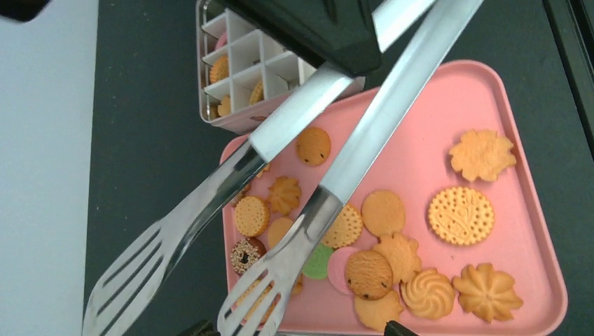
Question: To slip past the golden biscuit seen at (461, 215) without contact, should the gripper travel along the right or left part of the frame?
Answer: left

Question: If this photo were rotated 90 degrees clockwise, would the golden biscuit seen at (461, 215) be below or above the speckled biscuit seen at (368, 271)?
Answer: below

